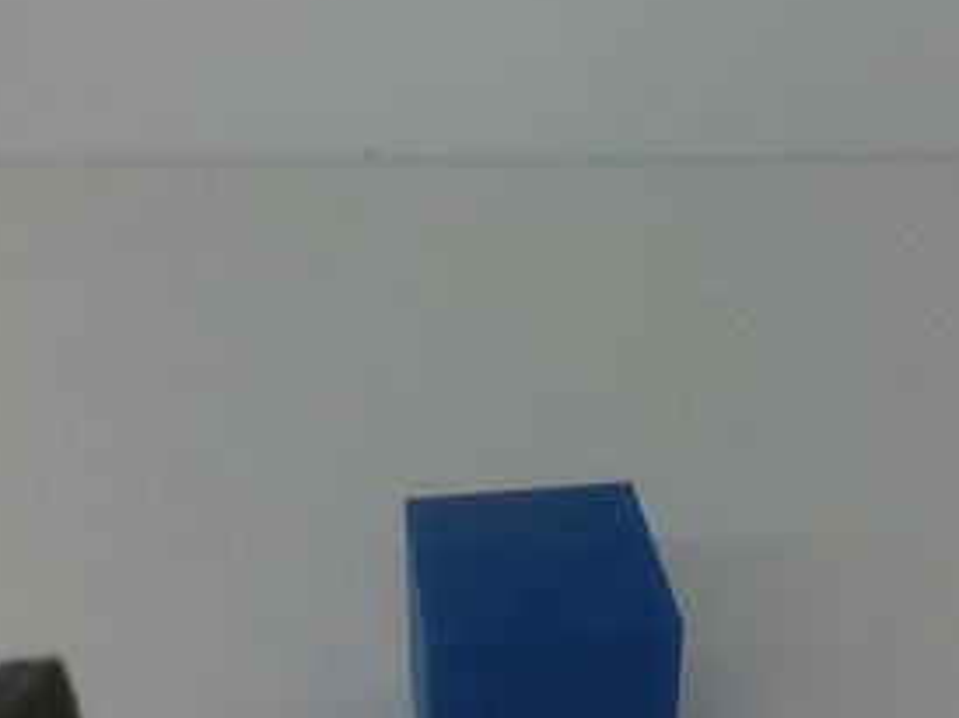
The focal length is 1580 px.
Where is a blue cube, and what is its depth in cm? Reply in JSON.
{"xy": [540, 646], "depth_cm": 30.6}
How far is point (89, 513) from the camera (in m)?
0.434
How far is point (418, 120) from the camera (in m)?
0.632
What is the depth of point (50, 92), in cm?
62.3
